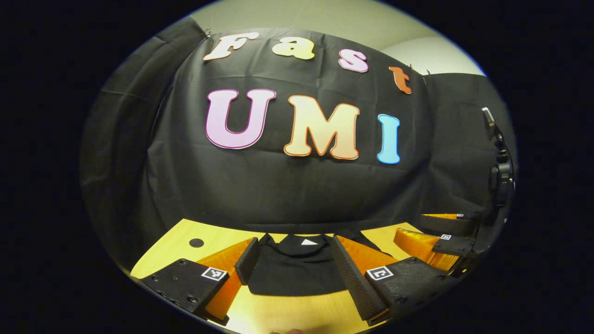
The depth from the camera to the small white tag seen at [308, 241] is 444 mm.
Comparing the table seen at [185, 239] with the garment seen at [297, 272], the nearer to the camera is the garment.
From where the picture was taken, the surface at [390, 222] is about 703 mm away.
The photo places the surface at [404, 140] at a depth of 613 mm.
